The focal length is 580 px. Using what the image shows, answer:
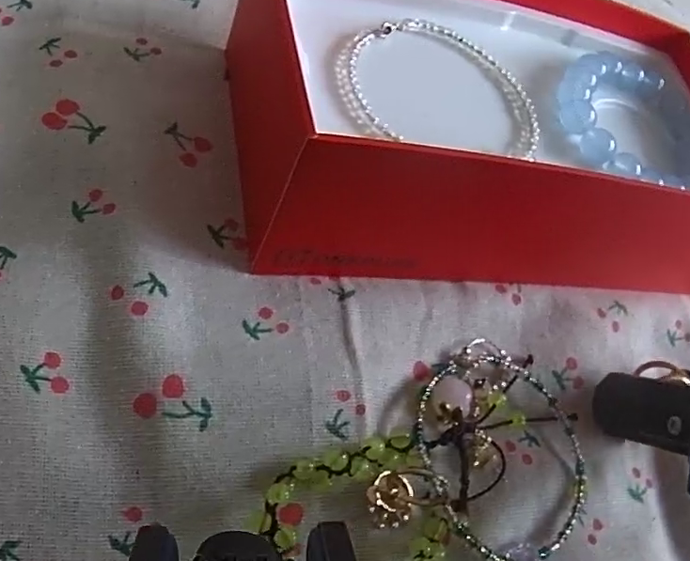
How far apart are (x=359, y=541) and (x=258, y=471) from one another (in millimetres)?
31

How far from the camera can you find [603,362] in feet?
0.72

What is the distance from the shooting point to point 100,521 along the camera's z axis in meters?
0.15

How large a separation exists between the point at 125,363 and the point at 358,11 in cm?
12.9

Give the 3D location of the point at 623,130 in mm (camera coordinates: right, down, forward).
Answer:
(101, -56, 233)

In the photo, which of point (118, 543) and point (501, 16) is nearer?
point (118, 543)

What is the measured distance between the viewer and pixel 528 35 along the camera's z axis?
236 mm

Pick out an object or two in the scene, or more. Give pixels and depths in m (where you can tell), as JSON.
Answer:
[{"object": "clear bead bracelet", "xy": [437, 85]}, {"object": "red box", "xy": [485, 230], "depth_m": 0.191}, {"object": "blue bead bracelet", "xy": [625, 118]}]

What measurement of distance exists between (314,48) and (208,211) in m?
0.06

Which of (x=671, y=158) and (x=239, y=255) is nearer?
(x=239, y=255)

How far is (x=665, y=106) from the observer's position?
0.24 meters

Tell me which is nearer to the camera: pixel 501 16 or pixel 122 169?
pixel 122 169

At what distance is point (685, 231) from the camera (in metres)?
0.21

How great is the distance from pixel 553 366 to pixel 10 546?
165 millimetres

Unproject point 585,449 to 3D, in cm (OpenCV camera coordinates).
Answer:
(7.6, 5.0, 20.1)

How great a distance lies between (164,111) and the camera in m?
0.21

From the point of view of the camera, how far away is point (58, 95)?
19.4cm

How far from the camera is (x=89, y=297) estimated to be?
16.9cm
